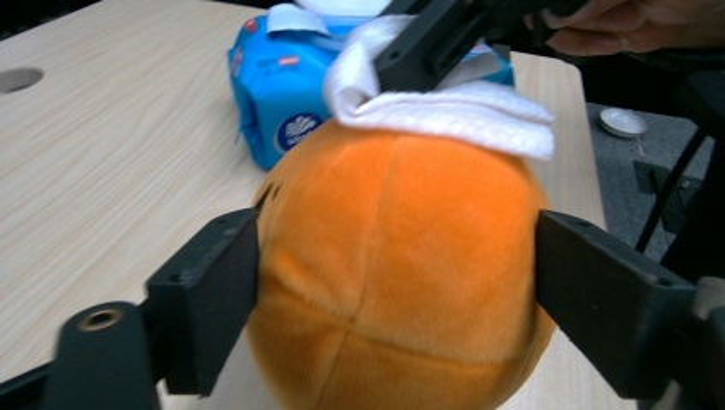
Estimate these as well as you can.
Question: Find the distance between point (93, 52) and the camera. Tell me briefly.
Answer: 38.7cm from the camera.

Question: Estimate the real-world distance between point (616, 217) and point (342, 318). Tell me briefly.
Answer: Close to 132.7cm.

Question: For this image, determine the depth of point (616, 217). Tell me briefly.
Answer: Roughly 114.5cm from the viewpoint.

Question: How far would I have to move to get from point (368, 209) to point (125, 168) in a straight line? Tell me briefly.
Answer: About 24.3cm, straight-line.

